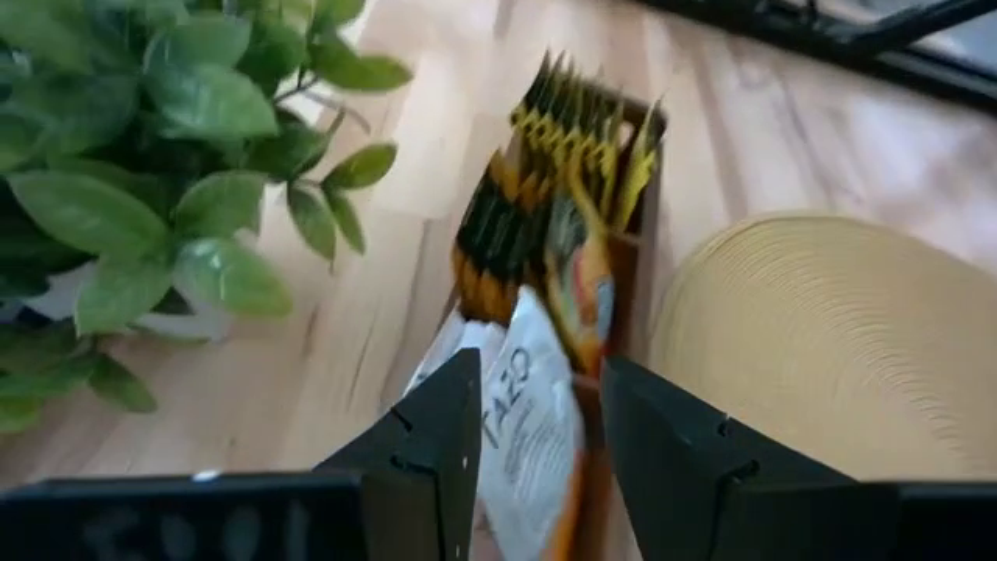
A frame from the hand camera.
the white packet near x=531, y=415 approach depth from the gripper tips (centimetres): 3.3
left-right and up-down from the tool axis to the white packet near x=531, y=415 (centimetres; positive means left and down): +0.2, +3.3
